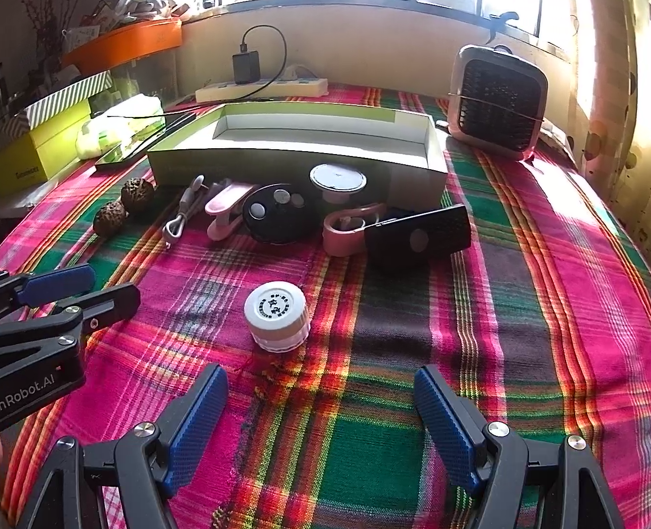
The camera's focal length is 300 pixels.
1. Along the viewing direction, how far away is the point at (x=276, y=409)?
10.8 centimeters
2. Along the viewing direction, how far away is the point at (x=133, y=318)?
13.8 centimeters
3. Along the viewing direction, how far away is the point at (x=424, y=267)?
16.8 centimeters
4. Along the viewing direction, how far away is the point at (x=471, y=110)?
28.9 centimeters
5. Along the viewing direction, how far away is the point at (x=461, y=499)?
7.8 centimeters
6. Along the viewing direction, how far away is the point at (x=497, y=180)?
26.1 centimeters
